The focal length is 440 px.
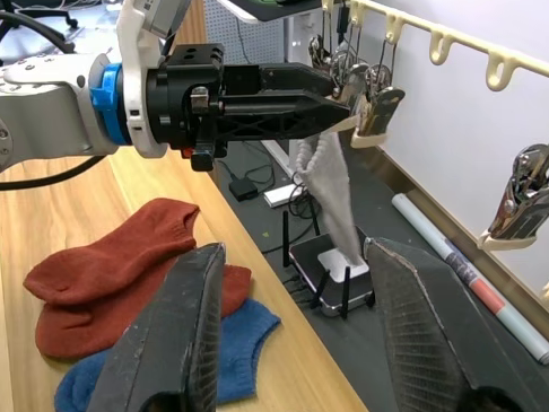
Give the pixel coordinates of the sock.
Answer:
[334, 185]

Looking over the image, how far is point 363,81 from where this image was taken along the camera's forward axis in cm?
28.9

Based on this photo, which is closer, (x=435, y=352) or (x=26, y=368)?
(x=435, y=352)

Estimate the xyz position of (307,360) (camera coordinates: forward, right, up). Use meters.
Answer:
(0.366, 0.027, -0.128)

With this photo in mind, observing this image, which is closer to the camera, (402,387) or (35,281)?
(402,387)

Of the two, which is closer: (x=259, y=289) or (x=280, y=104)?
(x=280, y=104)

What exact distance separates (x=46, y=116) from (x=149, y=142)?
0.057m

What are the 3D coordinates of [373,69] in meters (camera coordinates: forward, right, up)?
(0.288, 0.064, 0.089)

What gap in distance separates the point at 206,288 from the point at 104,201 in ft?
1.573

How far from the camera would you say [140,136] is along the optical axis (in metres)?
0.251

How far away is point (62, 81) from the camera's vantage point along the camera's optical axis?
0.774 ft

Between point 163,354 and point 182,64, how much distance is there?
21.0 cm

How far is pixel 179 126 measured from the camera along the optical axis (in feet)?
0.823

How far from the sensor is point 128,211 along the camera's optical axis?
50.6cm

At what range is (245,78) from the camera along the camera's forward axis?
0.871ft

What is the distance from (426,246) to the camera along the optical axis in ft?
4.357

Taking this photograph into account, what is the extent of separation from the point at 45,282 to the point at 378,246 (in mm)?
380

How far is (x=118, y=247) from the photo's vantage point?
0.434m
